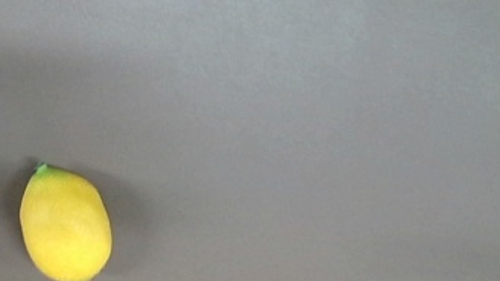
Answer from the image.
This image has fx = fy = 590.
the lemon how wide 6.6 centimetres
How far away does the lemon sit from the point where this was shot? 39.8 centimetres
